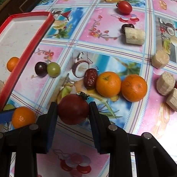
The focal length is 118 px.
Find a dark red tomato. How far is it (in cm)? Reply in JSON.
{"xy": [73, 109], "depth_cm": 10.4}
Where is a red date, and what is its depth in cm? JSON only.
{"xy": [90, 78], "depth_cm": 16.6}
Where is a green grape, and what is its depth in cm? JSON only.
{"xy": [53, 68], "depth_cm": 19.5}
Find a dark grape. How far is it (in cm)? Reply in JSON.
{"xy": [41, 68], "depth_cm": 20.3}
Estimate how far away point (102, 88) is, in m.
0.148
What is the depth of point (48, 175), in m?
0.132
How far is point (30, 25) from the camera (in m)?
0.314
